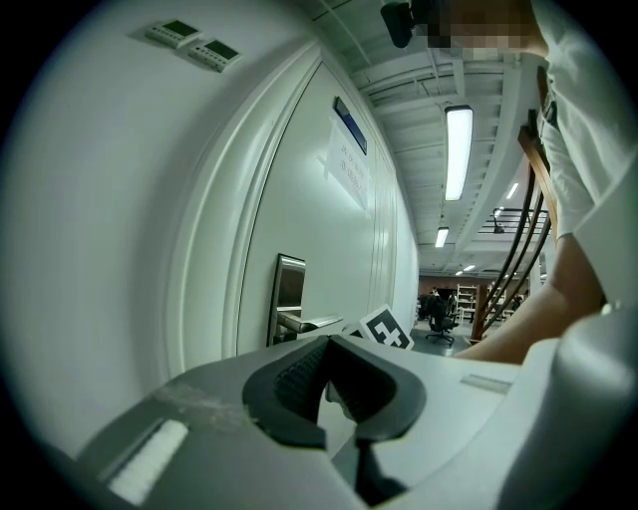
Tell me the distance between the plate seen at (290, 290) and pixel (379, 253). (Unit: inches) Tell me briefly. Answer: Straight line: 23.5 inches.
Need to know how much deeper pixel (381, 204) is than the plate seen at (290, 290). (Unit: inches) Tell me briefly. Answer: Looks like 19.9 inches.
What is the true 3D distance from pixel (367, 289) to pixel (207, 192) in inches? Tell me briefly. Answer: I'd say 25.0 inches.
